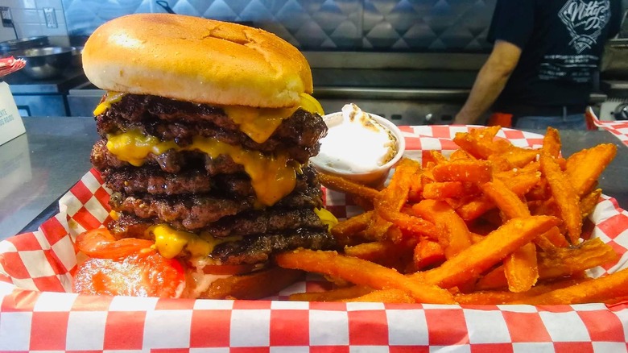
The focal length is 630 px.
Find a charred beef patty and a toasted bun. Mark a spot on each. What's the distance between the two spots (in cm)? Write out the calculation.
Charred beef patty: pixel (208, 125), depth ≈ 29.1 cm
Toasted bun: pixel (196, 60), depth ≈ 27.5 cm
Difference in the image plane ≈ 2.7 cm
Depth difference = 29.1 - 27.5 = 1.6 cm
Straight-line distance = √(difference in the image plane² + depth difference²) = √(2.7² + 1.6²) = 3.1 cm
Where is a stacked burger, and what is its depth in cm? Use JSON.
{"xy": [208, 144], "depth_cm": 29.5}
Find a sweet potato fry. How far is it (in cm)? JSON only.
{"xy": [362, 273], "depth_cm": 29.4}
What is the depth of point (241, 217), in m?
0.314
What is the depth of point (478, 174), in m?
0.311
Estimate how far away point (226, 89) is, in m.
0.276
